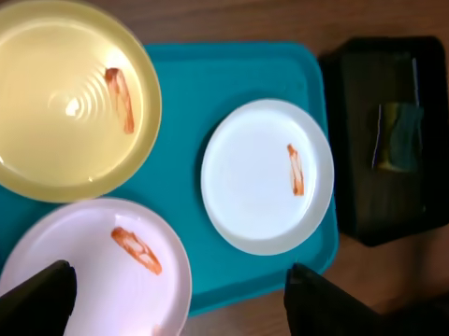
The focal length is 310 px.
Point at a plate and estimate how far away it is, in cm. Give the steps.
Position in the image: (267, 167)
Edge pixels: (267, 99), (267, 254)
Apparent size = 254 - 99 = 155 px
True size ≈ 18.8 cm
Depth = focal length × true size / apparent size = 310 × 18.8 / 155 = 37.6 cm
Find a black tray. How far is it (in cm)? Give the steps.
Position in the image: (383, 70)
Edge pixels: (380, 37), (402, 236)
Apparent size = √((402 - 380)² + (236 - 37)²) = 200 px
True size ≈ 27.6 cm
Depth = focal length × true size / apparent size = 310 × 27.6 / 200 = 42.8 cm
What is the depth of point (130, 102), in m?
0.32
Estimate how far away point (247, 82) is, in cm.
37.3
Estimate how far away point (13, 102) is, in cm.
28.5
